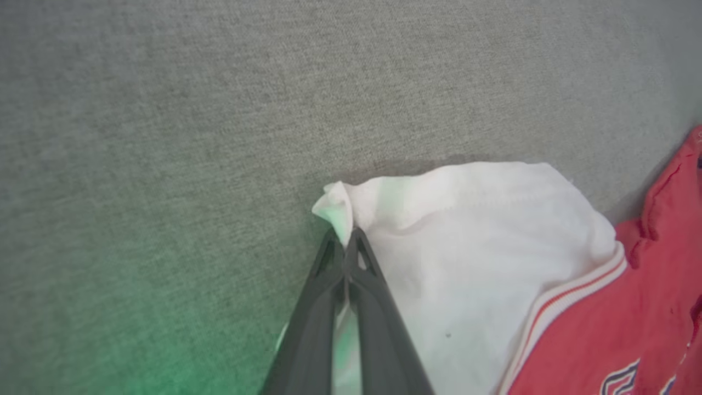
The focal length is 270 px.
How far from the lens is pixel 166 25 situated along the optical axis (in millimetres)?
71

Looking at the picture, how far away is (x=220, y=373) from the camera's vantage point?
0.234 ft

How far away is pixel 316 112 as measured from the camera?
0.086 m

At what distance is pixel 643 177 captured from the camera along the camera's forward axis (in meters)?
0.188

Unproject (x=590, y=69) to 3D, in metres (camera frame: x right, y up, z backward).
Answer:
(0.156, 0.091, -0.167)

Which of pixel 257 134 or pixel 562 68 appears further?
pixel 562 68

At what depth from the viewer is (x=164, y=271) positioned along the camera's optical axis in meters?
0.067

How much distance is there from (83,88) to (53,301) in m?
0.051

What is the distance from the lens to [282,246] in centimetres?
7.9

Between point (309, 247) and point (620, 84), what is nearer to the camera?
point (309, 247)

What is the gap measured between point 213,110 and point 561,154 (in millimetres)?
167

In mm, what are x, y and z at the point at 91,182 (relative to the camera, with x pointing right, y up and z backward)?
(-63, 7, -62)

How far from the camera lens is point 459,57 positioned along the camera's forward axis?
116mm

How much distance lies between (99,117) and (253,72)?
41 millimetres

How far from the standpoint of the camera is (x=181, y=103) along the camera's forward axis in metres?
0.071

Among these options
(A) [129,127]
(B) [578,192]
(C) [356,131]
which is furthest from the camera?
(B) [578,192]

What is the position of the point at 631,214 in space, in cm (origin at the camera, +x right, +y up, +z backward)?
(19.2, -0.3, -17.5)

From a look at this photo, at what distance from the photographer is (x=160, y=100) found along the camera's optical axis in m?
0.069

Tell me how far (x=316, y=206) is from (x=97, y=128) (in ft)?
0.193

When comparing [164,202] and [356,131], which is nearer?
[164,202]

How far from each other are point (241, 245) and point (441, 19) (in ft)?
0.402

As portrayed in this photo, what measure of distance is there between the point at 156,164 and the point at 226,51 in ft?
0.126

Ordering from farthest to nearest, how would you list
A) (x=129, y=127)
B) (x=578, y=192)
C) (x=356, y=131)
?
(x=578, y=192), (x=356, y=131), (x=129, y=127)
